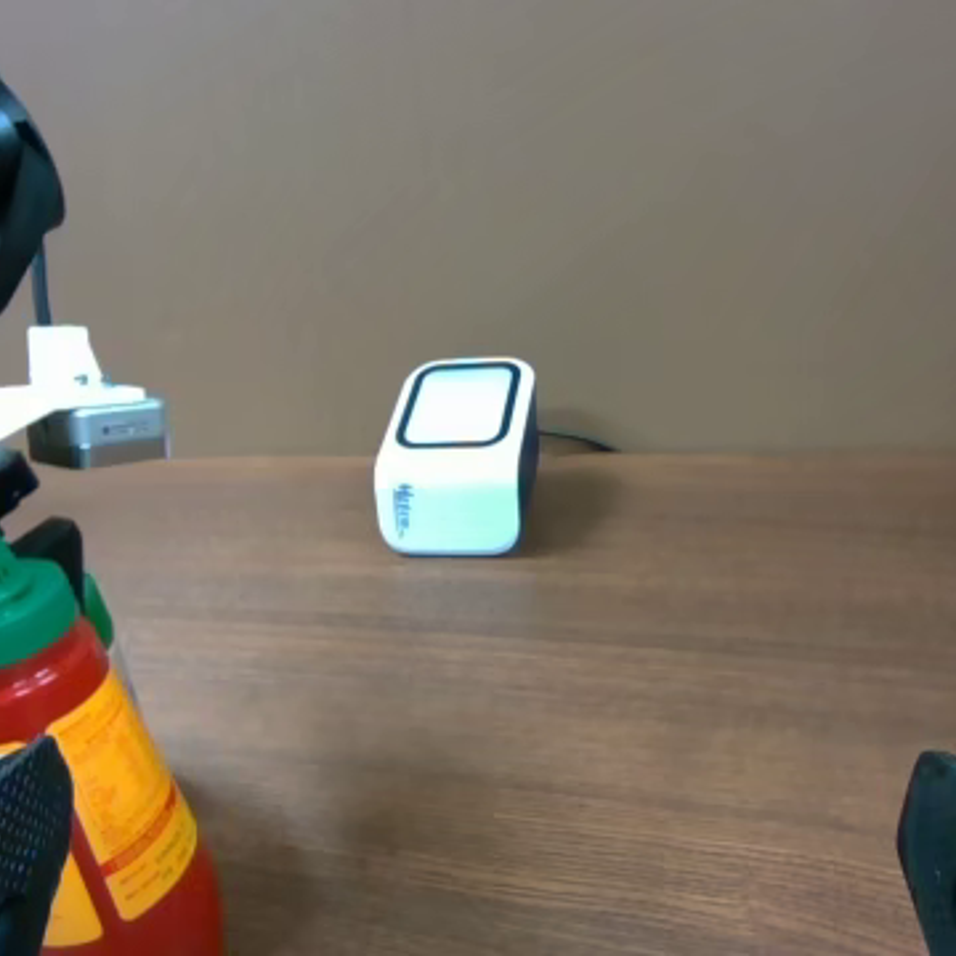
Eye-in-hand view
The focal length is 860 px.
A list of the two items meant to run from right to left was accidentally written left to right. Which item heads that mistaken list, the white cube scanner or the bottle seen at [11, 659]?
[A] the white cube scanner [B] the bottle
[B] the bottle
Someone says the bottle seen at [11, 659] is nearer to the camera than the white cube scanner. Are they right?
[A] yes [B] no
[A] yes
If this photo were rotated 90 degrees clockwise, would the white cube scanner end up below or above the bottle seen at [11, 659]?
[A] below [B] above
[A] below
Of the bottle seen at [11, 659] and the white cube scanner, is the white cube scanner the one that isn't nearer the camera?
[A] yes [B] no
[A] yes
